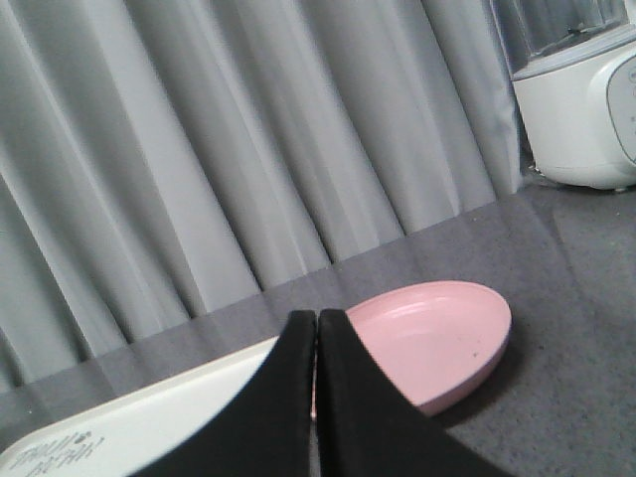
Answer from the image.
Operator: Along the viewing direction, how far away is the point at <437, 354>? I need it in cm.
Robot: Approximately 41.6cm.
Operator: Is the white appliance located at <580, 108> nearer the camera than the pink plate located at <431, 339>, or is it the reverse?
Robot: The pink plate.
Operator: Depth to the point at <479, 120>, please. I need it in cm.
Robot: Approximately 76.8cm.
Operator: How far off is the point at <19, 351> from whoever took this picture? I need it in cm.
Robot: Approximately 86.6cm.
